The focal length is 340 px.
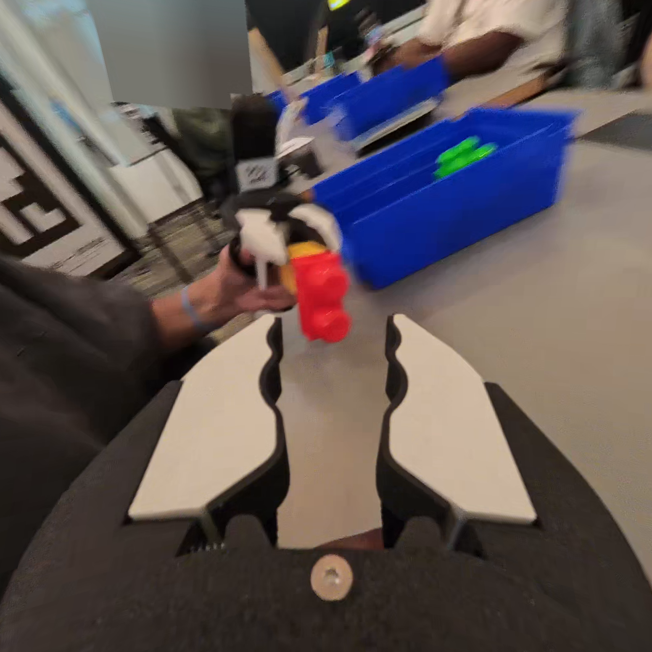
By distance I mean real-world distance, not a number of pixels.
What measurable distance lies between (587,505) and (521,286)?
34.3 centimetres

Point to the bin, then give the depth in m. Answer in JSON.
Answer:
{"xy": [435, 210], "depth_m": 0.397}

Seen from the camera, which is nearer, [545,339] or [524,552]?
[524,552]

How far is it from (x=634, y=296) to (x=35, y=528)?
20.40 inches

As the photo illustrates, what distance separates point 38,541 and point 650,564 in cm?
25.9

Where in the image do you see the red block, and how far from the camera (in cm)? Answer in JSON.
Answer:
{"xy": [323, 298], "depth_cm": 24.2}

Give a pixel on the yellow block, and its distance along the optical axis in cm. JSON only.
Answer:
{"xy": [302, 252], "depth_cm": 25.6}

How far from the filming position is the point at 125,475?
67mm

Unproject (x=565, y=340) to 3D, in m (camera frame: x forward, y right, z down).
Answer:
(0.285, 0.207, 0.014)

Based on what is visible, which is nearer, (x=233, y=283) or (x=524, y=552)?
(x=524, y=552)

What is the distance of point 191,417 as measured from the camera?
8.0 cm

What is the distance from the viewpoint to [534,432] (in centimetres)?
7.5

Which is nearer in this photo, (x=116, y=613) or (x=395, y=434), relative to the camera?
(x=116, y=613)

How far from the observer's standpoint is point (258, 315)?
0.515 metres

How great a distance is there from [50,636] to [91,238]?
705mm

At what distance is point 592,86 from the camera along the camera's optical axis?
43.22 inches

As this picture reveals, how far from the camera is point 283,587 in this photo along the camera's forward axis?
46 mm

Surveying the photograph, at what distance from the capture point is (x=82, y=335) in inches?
15.40

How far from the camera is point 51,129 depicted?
409.3cm

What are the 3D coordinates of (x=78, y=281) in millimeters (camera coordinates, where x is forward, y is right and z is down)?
(438, -307, -53)
